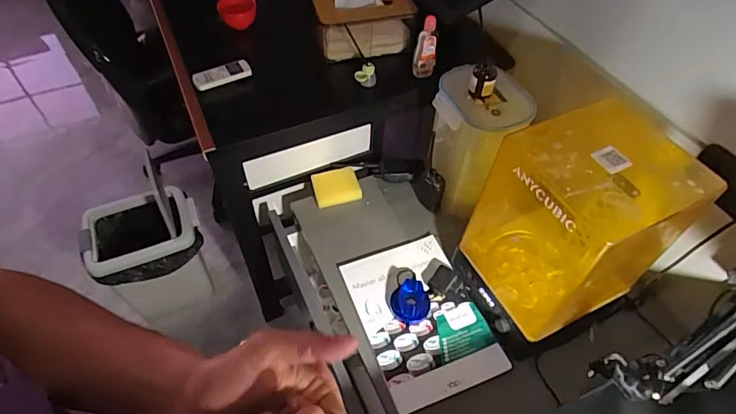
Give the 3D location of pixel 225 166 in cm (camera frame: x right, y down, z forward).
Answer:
(-29.0, -8.2, 90.6)

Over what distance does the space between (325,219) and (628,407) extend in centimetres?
64.6

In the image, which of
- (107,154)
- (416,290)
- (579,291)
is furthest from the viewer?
(107,154)

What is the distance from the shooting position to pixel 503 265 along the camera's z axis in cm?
81.3

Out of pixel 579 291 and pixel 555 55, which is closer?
pixel 579 291

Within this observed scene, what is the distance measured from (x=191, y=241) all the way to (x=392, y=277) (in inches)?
24.49

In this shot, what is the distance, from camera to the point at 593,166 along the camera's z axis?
60.4 centimetres

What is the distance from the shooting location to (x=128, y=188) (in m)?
1.796

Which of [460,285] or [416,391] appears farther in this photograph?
[460,285]

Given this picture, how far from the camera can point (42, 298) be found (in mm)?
358

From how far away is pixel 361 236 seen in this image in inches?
40.57

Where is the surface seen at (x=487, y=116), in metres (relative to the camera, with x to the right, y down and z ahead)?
(0.205, -0.155, 0.782)

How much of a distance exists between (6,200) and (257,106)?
163.3 centimetres

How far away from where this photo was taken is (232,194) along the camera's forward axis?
0.993 metres

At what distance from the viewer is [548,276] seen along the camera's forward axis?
0.816 m

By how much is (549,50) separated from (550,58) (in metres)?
0.026

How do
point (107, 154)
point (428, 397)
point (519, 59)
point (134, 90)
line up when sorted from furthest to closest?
1. point (107, 154)
2. point (134, 90)
3. point (519, 59)
4. point (428, 397)

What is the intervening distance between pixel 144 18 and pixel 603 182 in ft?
7.161

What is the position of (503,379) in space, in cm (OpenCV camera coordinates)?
(22.6, 28.8, 76.7)

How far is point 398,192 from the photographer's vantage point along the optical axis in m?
1.040

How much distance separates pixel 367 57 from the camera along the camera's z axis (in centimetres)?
97.9

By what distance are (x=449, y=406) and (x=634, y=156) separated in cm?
47.8

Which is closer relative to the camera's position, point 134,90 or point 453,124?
point 453,124
